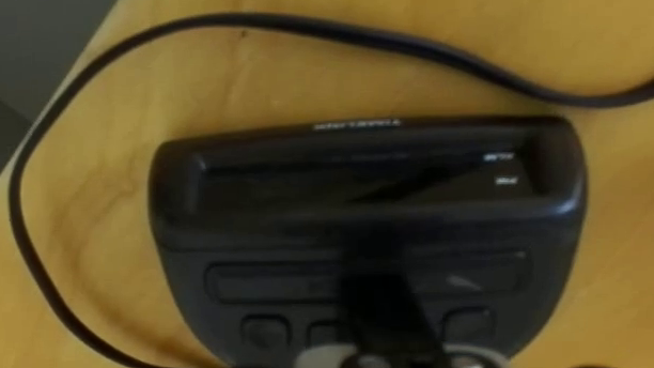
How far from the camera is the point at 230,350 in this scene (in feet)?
0.625

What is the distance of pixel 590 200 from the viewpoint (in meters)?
0.211

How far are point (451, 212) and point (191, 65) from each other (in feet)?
0.239

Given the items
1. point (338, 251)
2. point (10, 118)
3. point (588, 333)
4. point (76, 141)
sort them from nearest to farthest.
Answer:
1. point (338, 251)
2. point (76, 141)
3. point (588, 333)
4. point (10, 118)

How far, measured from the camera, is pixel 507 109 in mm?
200

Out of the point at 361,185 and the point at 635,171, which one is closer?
the point at 361,185

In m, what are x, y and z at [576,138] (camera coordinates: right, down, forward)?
(0.056, -0.010, 0.191)

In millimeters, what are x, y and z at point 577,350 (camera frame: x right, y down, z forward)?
(71, 48, 233)

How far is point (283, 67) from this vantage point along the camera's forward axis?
0.643ft

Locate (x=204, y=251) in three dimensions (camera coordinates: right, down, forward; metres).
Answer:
(-0.028, 0.016, 0.177)

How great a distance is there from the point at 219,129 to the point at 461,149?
0.060 m

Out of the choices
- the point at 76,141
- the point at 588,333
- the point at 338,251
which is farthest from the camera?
the point at 588,333

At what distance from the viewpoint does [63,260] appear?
0.220 metres

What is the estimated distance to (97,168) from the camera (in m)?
0.207

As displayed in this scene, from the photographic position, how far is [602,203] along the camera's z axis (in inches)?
8.35

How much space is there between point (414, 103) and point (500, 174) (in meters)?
0.030

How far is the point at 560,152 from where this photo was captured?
7.30 inches

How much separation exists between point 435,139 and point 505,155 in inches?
0.64

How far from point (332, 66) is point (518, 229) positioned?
0.059 meters

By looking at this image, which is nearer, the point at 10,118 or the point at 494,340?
the point at 494,340

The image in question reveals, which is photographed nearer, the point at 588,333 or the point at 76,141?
the point at 76,141

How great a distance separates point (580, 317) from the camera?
22.8 cm

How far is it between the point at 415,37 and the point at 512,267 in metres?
0.058
